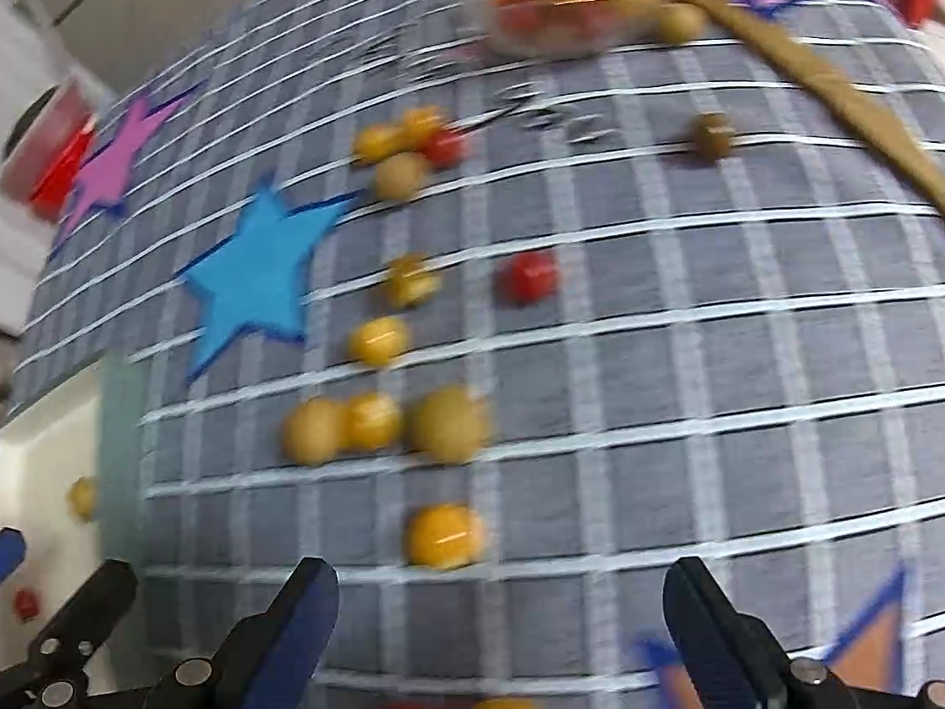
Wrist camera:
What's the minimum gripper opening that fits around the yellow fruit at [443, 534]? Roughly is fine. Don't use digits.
one inch
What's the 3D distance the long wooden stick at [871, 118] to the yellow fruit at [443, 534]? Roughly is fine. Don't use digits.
eleven inches
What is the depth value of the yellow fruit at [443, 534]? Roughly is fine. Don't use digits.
seven inches
